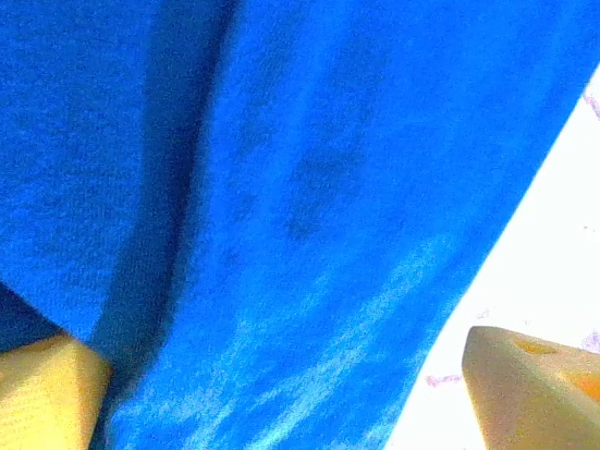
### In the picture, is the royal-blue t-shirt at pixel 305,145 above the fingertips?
yes

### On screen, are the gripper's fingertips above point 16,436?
yes

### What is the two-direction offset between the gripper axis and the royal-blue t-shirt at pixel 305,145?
right 0.4 centimeters / up 4.1 centimeters

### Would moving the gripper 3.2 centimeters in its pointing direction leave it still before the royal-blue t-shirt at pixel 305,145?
no

